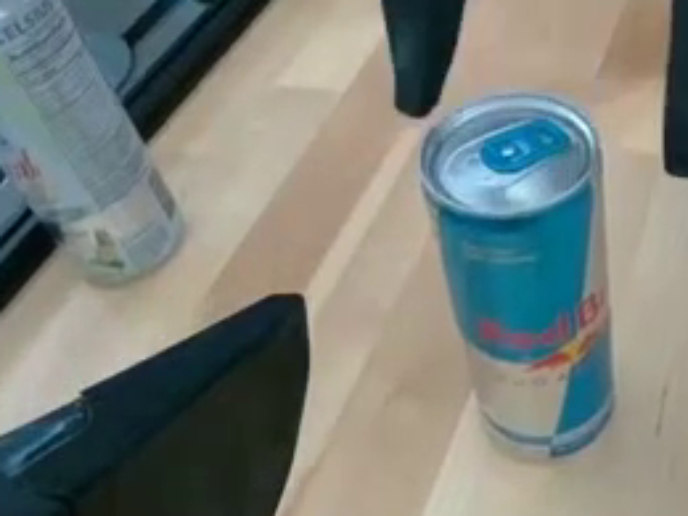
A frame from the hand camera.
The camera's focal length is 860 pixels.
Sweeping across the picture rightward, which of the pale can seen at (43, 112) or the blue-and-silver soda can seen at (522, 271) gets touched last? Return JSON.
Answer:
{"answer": "the blue-and-silver soda can"}
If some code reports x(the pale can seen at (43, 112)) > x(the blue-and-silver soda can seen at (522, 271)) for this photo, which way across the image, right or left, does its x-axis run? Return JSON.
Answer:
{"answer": "left"}
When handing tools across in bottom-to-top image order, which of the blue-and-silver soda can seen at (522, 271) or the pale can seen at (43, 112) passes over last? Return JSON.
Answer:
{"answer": "the pale can"}
